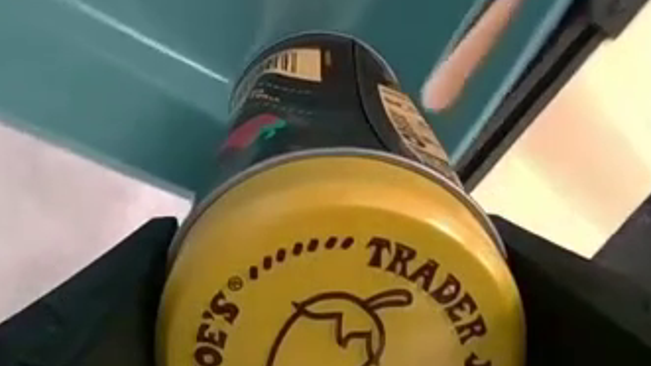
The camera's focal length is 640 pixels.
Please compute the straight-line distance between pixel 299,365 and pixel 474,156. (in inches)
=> about 8.5 in
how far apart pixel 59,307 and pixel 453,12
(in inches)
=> about 7.0 in
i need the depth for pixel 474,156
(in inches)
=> about 11.2 in
